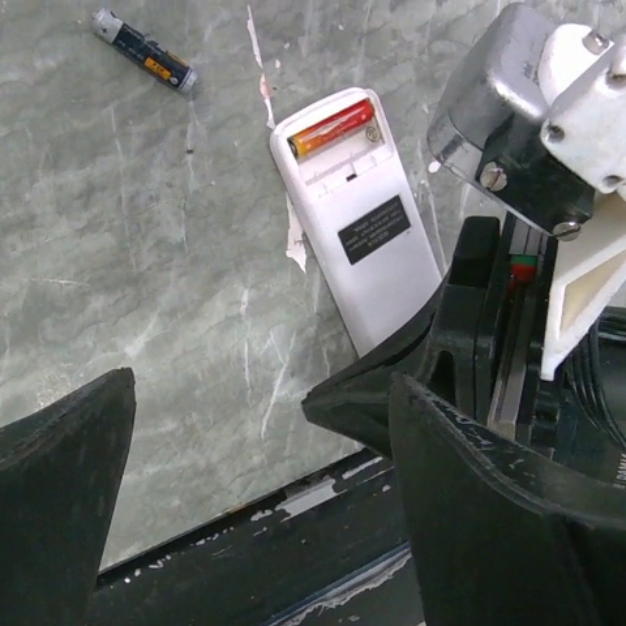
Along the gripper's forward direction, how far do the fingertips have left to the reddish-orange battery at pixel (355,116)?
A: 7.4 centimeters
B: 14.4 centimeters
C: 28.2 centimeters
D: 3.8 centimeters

B

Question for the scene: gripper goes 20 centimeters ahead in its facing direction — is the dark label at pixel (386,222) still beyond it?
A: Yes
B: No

B

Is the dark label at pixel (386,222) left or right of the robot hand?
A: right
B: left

A

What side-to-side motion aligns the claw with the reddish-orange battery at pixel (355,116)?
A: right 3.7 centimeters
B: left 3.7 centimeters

A

